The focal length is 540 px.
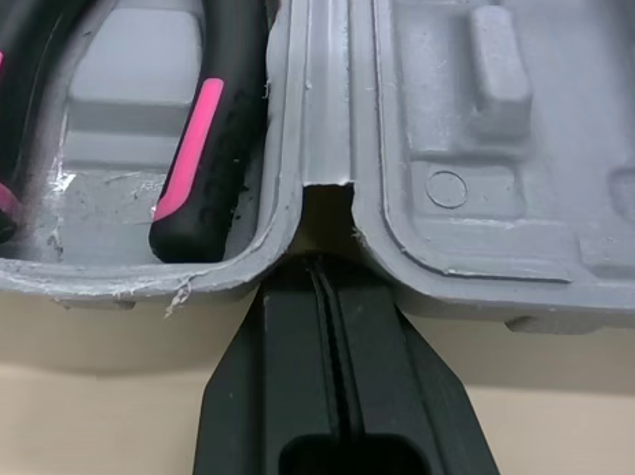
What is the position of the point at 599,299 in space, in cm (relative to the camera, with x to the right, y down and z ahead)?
(3.9, 0.9, 7.9)

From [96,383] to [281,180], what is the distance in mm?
49

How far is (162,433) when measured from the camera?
3.49 inches

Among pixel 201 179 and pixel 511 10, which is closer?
pixel 201 179

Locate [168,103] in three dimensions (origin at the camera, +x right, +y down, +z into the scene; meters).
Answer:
(-0.028, -0.025, 0.097)

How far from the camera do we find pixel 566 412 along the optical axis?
9.1 cm

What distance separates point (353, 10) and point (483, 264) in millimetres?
52

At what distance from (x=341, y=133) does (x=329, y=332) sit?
0.103 ft

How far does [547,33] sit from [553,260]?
0.173 feet

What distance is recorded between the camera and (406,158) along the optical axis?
8.6 centimetres

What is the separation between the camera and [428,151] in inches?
3.89

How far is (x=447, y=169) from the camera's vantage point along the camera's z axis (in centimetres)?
9.9

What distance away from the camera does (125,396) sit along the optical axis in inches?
3.57

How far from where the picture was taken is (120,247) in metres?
0.09

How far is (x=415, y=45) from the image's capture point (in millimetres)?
108

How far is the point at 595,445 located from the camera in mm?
90

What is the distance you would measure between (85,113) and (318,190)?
49 millimetres

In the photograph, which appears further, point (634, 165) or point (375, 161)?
point (634, 165)

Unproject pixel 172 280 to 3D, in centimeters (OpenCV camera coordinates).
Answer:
(-2.0, 0.6, 7.2)

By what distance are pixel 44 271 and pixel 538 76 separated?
0.318 feet

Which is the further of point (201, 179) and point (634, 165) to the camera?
point (634, 165)
